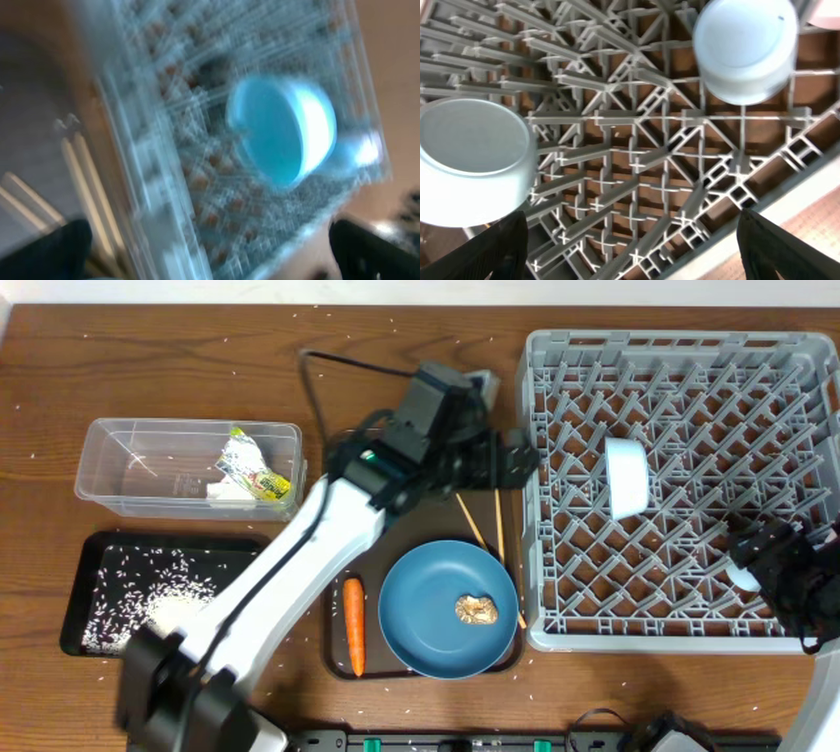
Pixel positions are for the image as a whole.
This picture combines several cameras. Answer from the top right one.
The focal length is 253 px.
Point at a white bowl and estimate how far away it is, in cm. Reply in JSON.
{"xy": [462, 163], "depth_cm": 18.5}
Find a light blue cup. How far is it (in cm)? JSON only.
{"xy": [746, 47], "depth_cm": 14.7}
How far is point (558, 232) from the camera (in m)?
0.340
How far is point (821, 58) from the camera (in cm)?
21.6
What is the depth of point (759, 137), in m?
0.238
